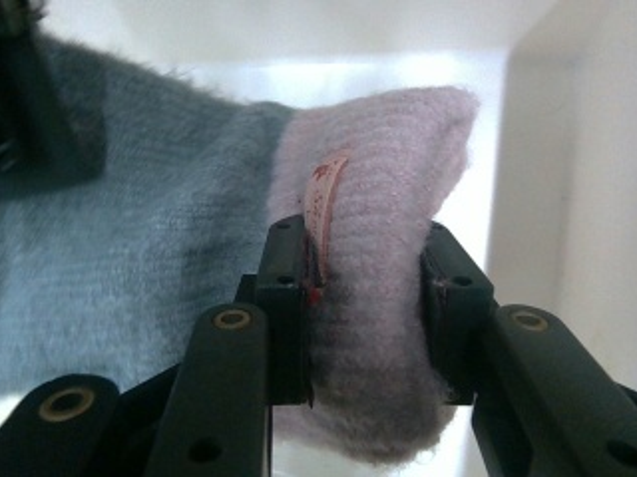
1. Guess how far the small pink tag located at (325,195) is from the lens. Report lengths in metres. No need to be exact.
Approximately 0.10 metres.
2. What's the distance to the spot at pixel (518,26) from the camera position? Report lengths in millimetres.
Approximately 188 millimetres.
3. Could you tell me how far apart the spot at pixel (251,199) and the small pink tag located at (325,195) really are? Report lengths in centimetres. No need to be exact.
Approximately 4 centimetres.
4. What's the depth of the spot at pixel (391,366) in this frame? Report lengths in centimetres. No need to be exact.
Approximately 8 centimetres.
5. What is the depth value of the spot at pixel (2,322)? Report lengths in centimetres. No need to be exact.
Approximately 11 centimetres.
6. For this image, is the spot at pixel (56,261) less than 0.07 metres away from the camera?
No.
